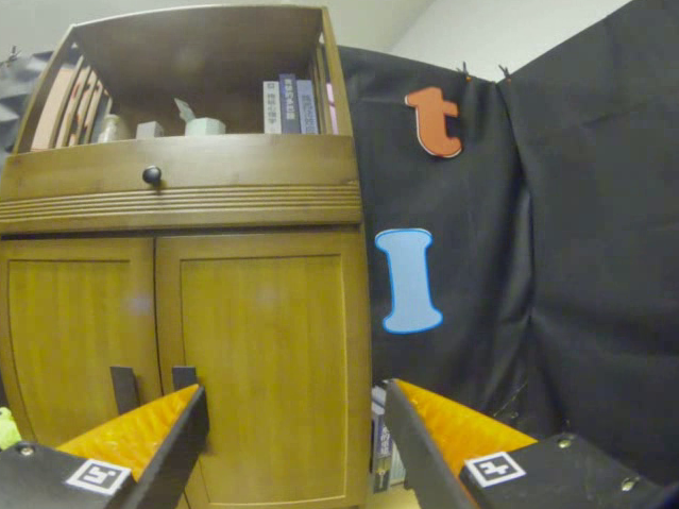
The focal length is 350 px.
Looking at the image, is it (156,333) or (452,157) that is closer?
(156,333)

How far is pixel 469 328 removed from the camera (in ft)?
3.591

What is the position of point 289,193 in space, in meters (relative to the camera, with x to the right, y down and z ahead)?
(-0.070, -0.099, 0.475)

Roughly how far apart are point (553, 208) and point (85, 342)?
1.291 meters

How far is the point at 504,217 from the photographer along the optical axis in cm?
108.2

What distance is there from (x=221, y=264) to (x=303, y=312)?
0.456 feet

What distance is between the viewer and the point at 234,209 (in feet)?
1.482

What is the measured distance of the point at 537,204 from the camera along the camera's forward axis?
3.430ft

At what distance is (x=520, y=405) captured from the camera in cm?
106.3

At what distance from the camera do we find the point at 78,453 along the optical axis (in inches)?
2.77

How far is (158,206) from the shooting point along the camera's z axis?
42.1 cm

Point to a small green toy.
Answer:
(6, 428)

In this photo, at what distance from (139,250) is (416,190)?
3.027 feet

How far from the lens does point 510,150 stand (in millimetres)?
1114

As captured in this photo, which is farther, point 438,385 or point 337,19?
point 337,19

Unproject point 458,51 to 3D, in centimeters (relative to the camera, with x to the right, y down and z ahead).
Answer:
(68.4, -120.6, 143.4)

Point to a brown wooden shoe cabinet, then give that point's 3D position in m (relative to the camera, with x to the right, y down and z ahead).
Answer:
[179, 186], at (-0.225, -0.110, 0.433)

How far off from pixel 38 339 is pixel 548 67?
166.1 cm
